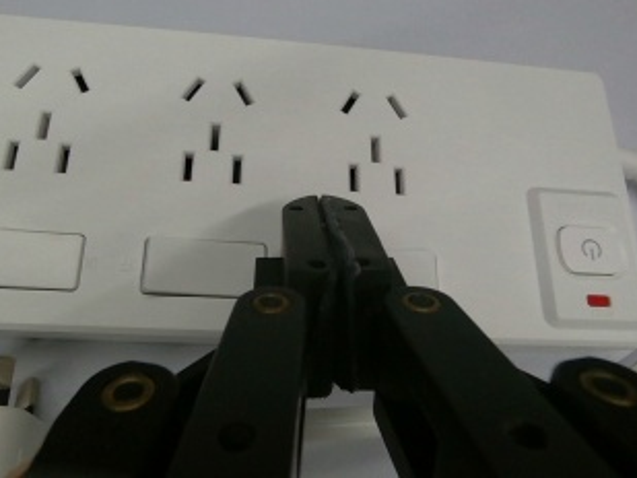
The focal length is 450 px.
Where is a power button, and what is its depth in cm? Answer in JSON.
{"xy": [590, 246], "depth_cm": 12.0}
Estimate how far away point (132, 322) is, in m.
0.104
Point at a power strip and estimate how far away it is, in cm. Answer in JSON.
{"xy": [87, 155], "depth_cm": 11.5}
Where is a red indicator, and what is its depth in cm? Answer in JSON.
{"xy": [596, 299], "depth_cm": 11.6}
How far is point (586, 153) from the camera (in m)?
0.132
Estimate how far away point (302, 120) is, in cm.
12.4
